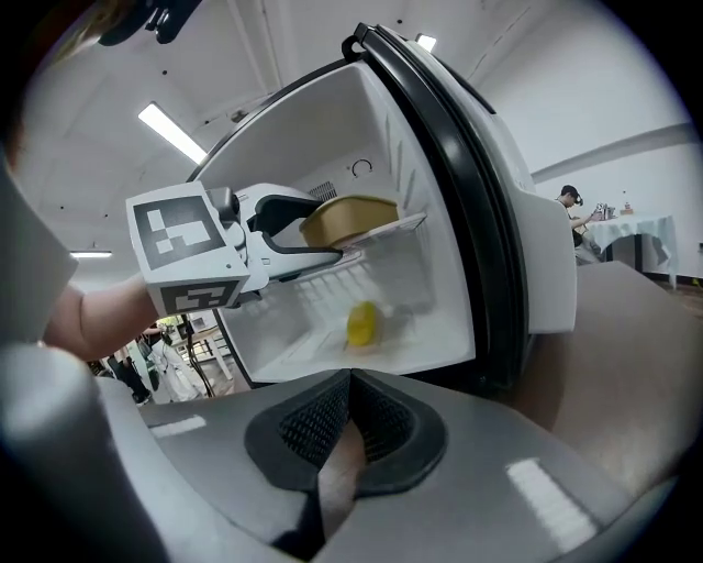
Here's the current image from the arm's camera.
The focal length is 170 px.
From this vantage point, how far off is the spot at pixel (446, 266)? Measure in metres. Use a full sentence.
Measured from the camera, the spot at pixel (446, 266) is 0.18 m away.

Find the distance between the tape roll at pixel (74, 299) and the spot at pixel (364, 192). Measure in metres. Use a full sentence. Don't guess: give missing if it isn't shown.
missing

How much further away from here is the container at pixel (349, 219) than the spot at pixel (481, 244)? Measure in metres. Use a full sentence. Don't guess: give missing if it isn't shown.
The additional distance from the camera to the container at pixel (349, 219), beyond the spot at pixel (481, 244), is 0.08 m.

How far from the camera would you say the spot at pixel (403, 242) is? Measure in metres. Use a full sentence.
The camera is separated from the spot at pixel (403, 242) by 0.36 m.

